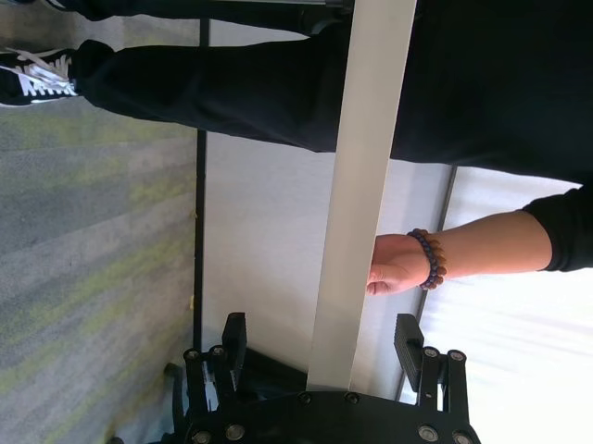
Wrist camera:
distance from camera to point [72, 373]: 107.3 cm.
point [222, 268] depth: 164.7 cm.
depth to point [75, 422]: 111.7 cm.
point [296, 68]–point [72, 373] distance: 107.1 cm.
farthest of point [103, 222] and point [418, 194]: Point [418, 194].
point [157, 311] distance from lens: 144.9 cm.
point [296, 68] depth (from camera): 61.9 cm.
